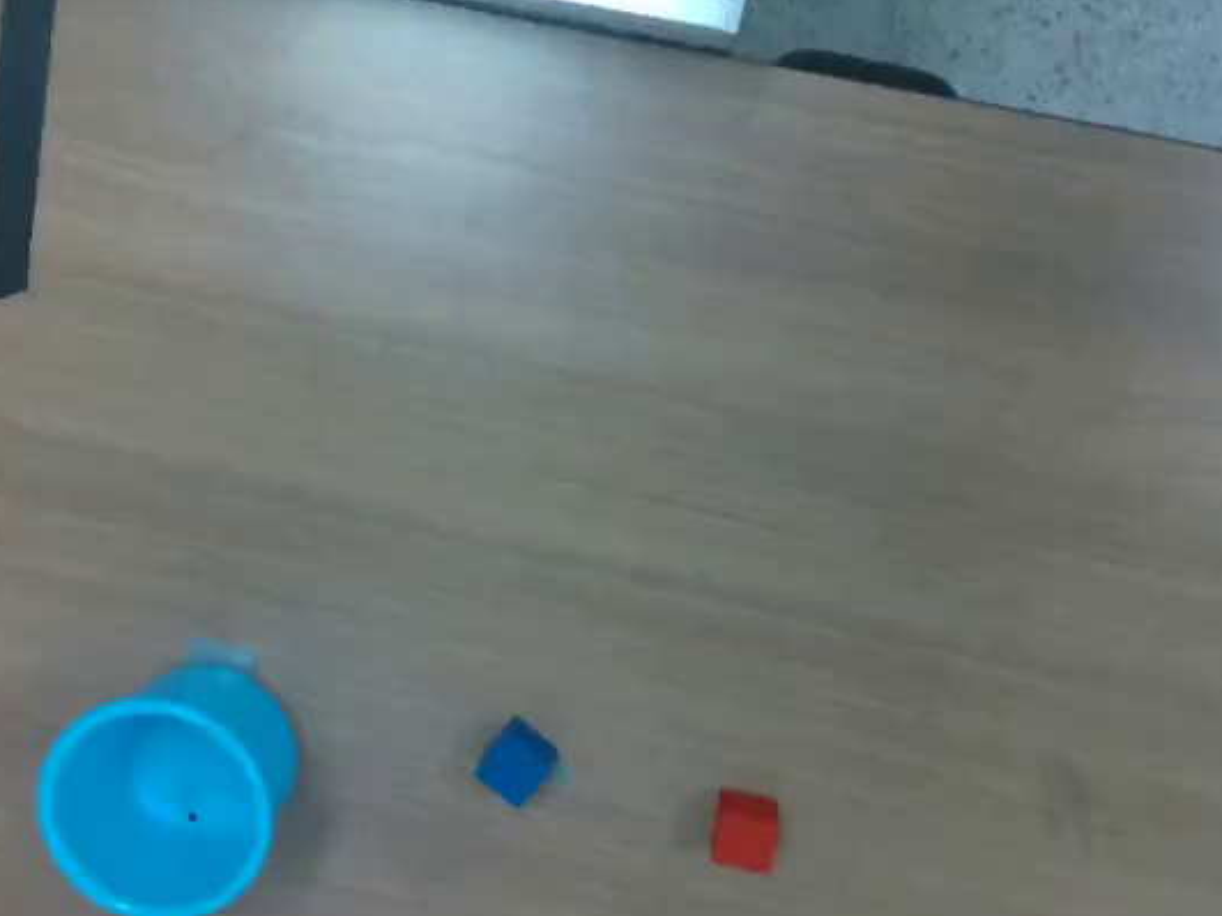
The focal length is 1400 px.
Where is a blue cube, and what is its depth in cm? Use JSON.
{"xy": [518, 760], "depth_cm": 61.2}
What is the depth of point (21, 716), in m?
0.665
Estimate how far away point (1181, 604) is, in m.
0.588
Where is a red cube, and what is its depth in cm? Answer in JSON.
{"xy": [749, 825], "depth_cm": 60.4}
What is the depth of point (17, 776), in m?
0.672
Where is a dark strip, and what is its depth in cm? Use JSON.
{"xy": [28, 1], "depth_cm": 59.2}
